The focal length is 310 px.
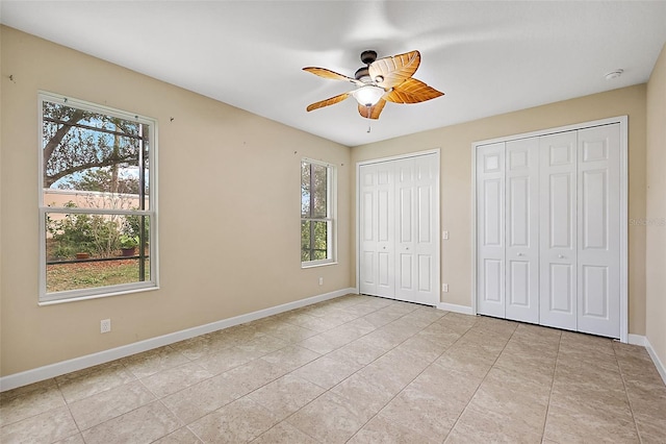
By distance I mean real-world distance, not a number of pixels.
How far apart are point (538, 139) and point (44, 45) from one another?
5.09m

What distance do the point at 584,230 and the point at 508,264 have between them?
0.90m

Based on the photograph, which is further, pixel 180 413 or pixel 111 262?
pixel 111 262

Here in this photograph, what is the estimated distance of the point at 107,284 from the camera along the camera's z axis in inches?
114

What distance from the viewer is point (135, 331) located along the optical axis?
9.80 feet

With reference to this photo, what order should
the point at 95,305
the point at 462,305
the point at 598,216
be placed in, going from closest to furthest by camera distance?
the point at 95,305 < the point at 598,216 < the point at 462,305

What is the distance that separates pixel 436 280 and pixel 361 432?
10.4 ft

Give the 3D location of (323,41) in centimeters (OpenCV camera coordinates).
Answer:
(-8, -145, 248)

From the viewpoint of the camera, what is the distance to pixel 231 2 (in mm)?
2086

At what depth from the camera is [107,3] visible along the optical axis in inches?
82.1

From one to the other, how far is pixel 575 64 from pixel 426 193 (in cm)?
237

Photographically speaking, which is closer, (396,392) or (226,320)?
(396,392)

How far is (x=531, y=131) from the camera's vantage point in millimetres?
3893

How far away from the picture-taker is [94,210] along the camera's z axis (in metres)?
2.77

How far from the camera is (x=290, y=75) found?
3.05 metres

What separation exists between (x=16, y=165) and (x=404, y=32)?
10.3 feet

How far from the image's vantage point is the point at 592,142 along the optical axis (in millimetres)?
3510

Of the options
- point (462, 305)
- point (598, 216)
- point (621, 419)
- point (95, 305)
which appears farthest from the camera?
point (462, 305)

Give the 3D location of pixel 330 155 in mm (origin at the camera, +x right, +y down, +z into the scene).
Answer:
(-45, -1141, 5340)

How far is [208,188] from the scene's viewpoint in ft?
11.8

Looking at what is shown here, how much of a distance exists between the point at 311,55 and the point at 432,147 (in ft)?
8.83

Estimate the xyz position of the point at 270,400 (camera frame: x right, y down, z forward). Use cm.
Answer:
(-45, 127, 221)

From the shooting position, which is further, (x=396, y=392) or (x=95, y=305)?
(x=95, y=305)
